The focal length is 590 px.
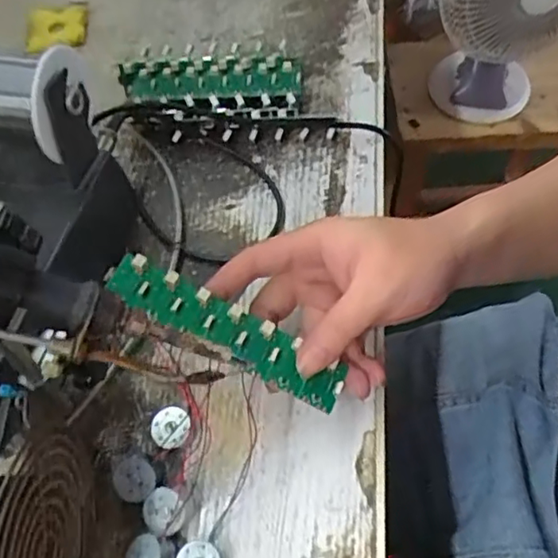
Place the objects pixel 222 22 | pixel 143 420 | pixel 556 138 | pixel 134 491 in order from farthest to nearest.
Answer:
pixel 556 138
pixel 222 22
pixel 143 420
pixel 134 491

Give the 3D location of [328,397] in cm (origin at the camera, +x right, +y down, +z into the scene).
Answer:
(2.7, 6.4, 32.0)

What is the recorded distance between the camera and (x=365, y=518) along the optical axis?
0.32 metres

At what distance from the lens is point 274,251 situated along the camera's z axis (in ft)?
1.09

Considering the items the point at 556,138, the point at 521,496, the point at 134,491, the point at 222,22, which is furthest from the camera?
the point at 556,138

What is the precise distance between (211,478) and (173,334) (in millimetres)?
109

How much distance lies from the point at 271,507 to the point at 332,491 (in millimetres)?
35

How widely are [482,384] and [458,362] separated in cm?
2.6

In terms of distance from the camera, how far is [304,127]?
445 millimetres

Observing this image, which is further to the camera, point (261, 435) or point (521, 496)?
point (521, 496)

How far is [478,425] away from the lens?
0.45 m

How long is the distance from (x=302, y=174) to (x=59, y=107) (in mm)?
180

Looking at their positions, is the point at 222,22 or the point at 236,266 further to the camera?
the point at 222,22

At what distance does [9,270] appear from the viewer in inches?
9.41

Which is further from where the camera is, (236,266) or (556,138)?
(556,138)

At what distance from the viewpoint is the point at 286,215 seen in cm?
43.0

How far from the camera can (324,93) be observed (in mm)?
484

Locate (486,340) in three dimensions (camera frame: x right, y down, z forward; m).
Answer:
(0.166, 0.049, 0.474)

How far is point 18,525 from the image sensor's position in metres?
0.24

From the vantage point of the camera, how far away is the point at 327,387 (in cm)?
32.2

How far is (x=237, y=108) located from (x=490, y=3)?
42.1 centimetres

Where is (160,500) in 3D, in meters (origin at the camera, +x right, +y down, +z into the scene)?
(-0.063, 0.118, 0.315)

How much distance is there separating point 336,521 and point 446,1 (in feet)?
1.98
